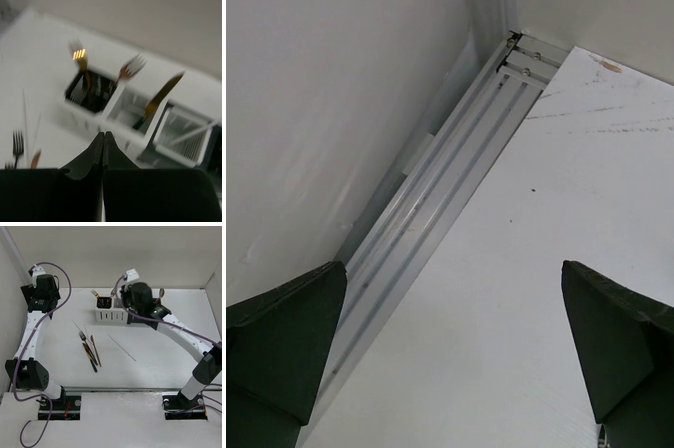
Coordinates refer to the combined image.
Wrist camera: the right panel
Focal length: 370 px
What forward advance puts the fingertips level with the metal rail at (x=444, y=187)? I need it in centimetres.

Approx. 27.3 centimetres.

Is the metal rail at (x=444, y=187) found on the right side of the jaws from the camera's view?

No.

